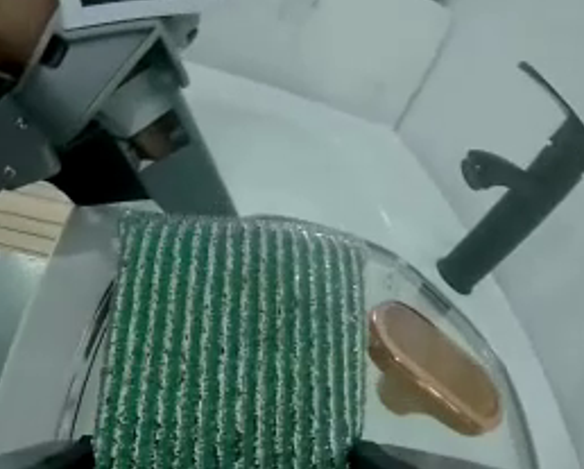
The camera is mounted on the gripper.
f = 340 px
Input: Looking at this photo, what's the depth of the point at 243,452? A rough figure will do. Reply in plain English.
Output: The depth is 71 mm.
Input: Looking at this photo, what's the depth of the point at 392,155? A rough figure will do. Reply in plain English.
Output: The depth is 524 mm.
Input: Looking at this photo, what's the depth of the point at 508,322? A rough figure will do. Reply in plain English.
Output: The depth is 316 mm.
Input: Looking at this photo, what's the depth of the point at 401,1? A rough figure will do. Reply in plain English.
Output: The depth is 523 mm.
Input: Looking at this photo, what's the depth of the point at 465,384? A rough figure will do. Reply in plain English.
Output: The depth is 133 mm.
Input: Looking at this photo, what's the depth of the point at 53,94? A rough figure will do. Reply in plain English.
Output: The depth is 96 mm.
Input: Depth to the point at 417,48, please. A rough figure will do. Reply in plain English.
Output: It's about 569 mm away.
